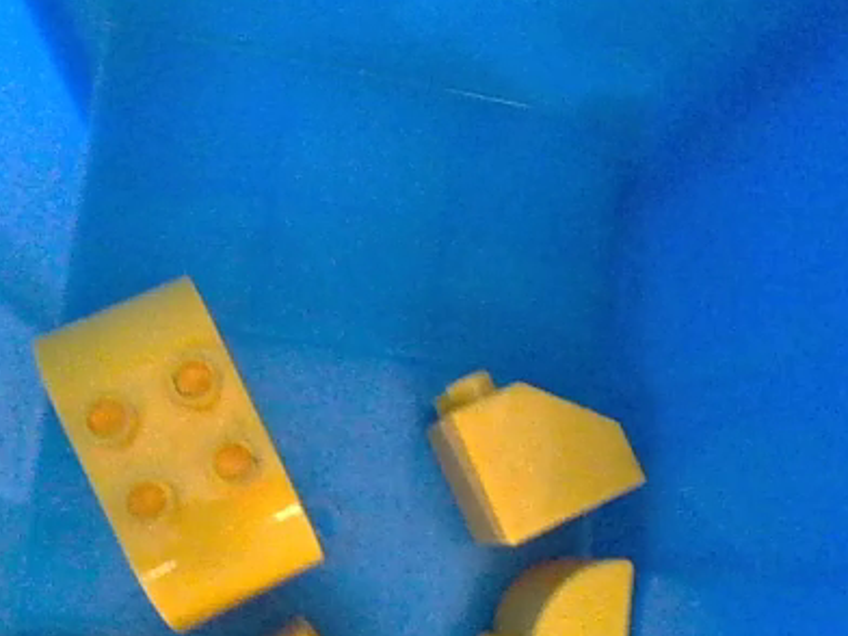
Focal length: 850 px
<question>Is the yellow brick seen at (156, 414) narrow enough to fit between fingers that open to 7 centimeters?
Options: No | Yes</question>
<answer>Yes</answer>
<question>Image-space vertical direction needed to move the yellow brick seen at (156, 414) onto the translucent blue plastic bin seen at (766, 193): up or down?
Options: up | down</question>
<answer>up</answer>
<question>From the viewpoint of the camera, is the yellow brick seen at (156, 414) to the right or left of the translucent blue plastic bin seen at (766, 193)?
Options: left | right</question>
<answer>left</answer>
